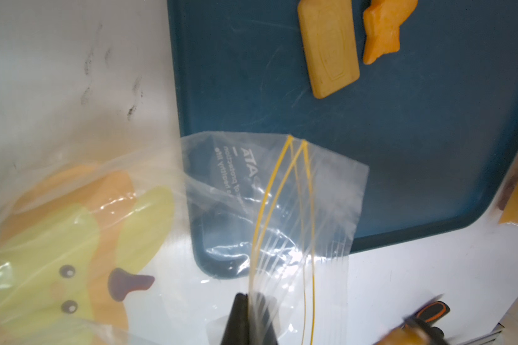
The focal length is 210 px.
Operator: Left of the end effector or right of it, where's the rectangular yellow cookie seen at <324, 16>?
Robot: Right, as far as I can tell.
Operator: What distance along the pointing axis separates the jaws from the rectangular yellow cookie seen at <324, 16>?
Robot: Around 100 mm to go.
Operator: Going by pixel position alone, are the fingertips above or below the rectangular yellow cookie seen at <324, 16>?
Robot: The fingertips appear below the rectangular yellow cookie seen at <324, 16> in the photo.
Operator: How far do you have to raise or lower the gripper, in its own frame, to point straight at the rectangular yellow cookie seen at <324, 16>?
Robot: Move 118 mm up.
